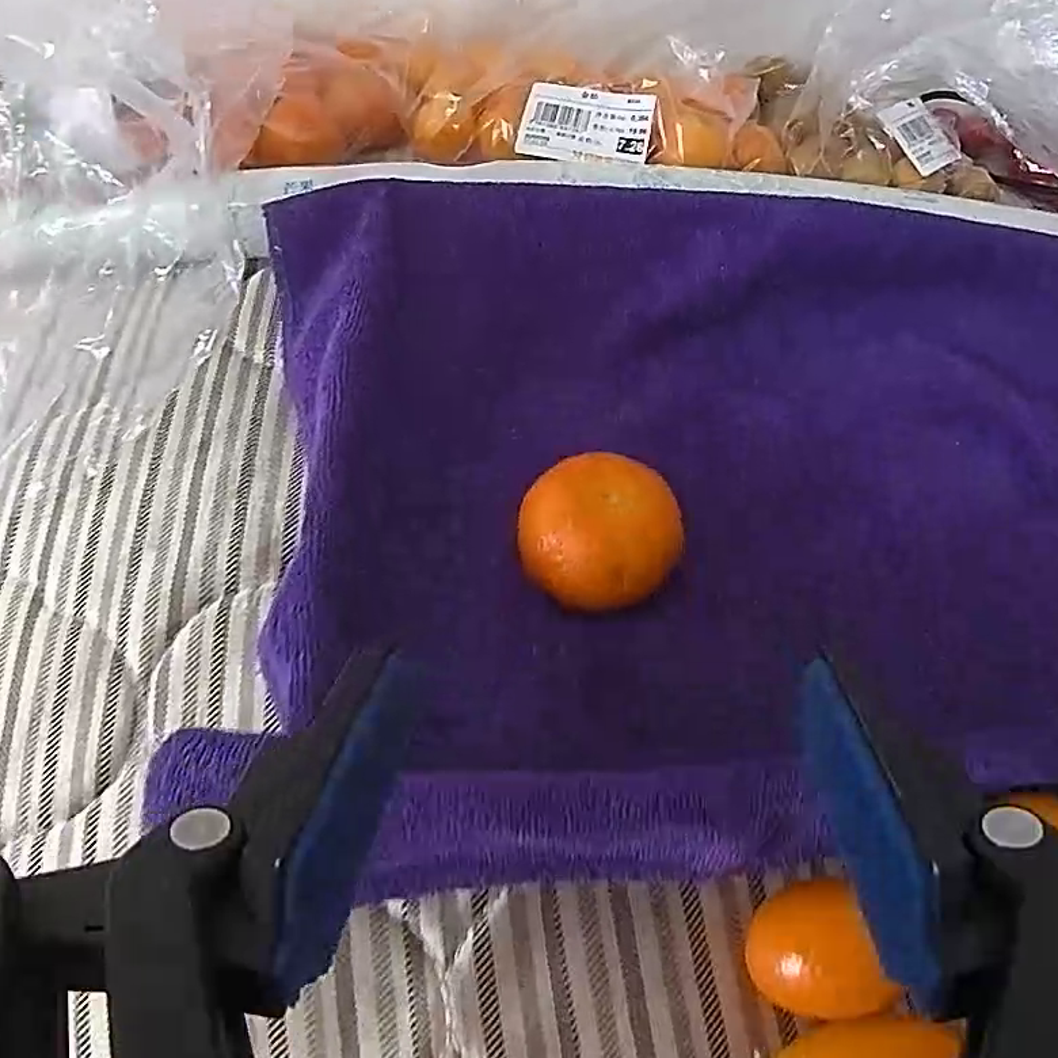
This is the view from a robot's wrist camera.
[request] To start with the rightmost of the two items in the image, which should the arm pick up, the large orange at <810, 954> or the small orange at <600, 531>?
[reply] the large orange
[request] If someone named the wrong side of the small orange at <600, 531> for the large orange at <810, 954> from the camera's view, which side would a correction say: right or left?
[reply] right
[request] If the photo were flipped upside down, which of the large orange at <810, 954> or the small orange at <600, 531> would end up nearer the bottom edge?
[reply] the small orange
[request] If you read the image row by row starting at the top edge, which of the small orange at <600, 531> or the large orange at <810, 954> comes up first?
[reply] the small orange
